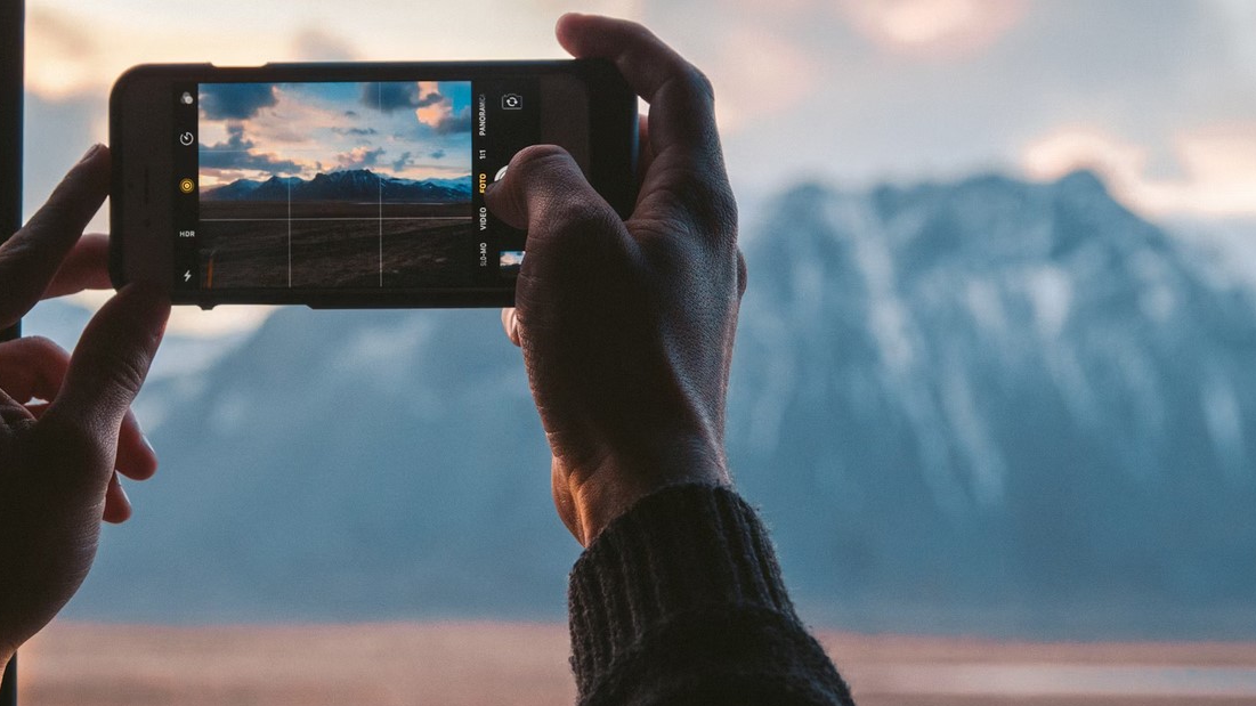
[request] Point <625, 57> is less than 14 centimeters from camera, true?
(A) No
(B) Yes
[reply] A
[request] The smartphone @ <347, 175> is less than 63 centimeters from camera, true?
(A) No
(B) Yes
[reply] B
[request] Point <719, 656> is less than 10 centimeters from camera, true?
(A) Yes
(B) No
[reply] B
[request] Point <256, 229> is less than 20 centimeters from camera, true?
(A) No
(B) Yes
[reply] A
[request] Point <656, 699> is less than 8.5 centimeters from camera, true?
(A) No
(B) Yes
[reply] A
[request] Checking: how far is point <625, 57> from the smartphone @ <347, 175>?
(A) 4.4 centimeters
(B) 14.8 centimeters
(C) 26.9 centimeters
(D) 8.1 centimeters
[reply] D
